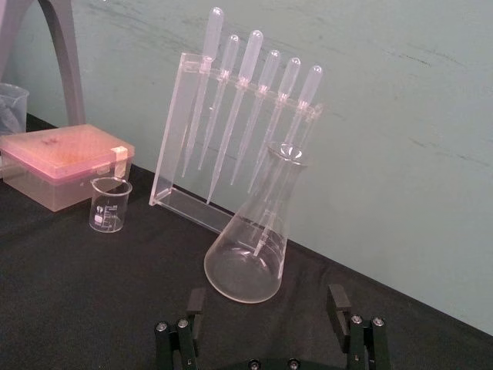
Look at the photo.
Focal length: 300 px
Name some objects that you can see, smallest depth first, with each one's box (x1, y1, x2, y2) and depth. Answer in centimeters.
- clear plastic pipette: [284, 66, 323, 143]; 29.9 cm
- small glass beaker: [89, 177, 132, 233]; 30.2 cm
- pink plastic box: [0, 124, 135, 211]; 30.3 cm
- clear plastic pipette: [248, 58, 300, 193]; 30.7 cm
- clear plastic pipette: [182, 7, 223, 177]; 30.8 cm
- clear plastic pipette: [230, 50, 280, 185]; 31.5 cm
- glass erlenmeyer flask: [204, 143, 306, 304]; 31.6 cm
- clear plastic pipette: [206, 30, 263, 204]; 31.7 cm
- clear plastic pipette: [198, 35, 240, 170]; 32.2 cm
- gray plastic stand: [0, 0, 86, 125]; 32.3 cm
- small glass beaker: [0, 83, 29, 136]; 38.3 cm

